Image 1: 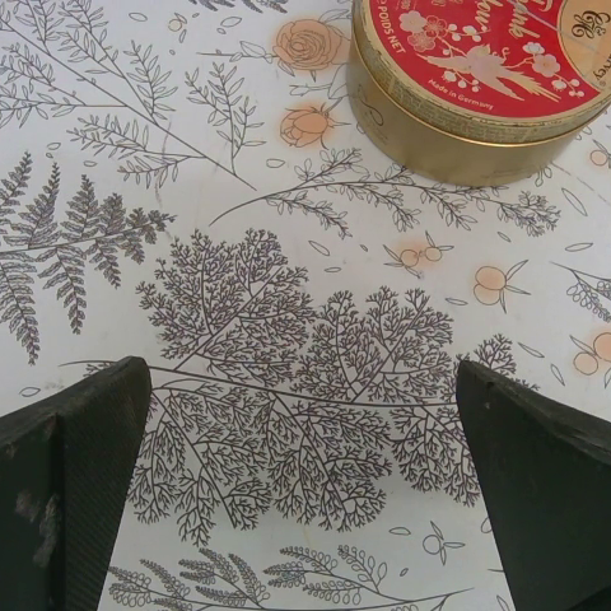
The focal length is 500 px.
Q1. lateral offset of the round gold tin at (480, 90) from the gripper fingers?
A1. right by 57mm

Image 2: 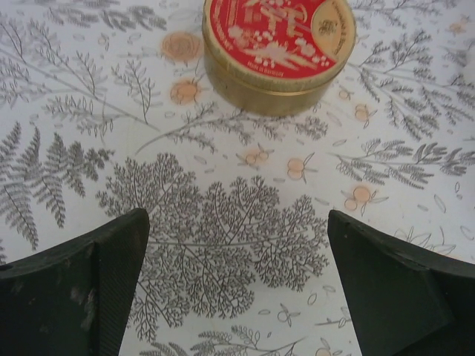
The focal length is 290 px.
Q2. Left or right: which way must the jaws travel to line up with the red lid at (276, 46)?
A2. right

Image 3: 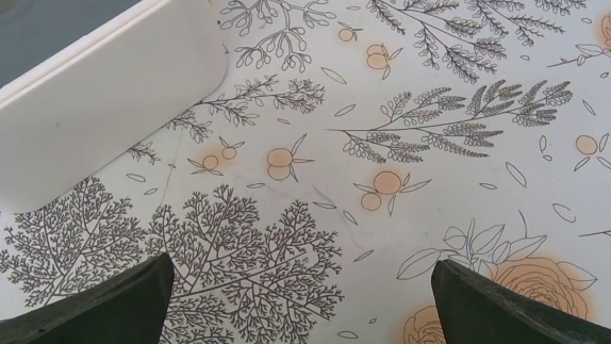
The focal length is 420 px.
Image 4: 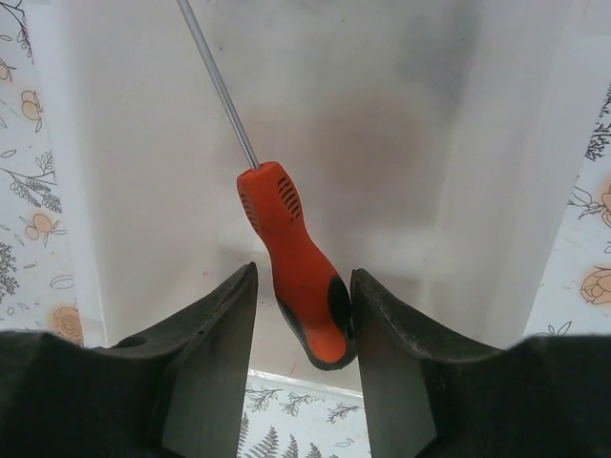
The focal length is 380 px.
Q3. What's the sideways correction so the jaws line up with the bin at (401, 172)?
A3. right by 40mm

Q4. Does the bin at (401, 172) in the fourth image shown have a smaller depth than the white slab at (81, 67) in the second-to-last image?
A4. no

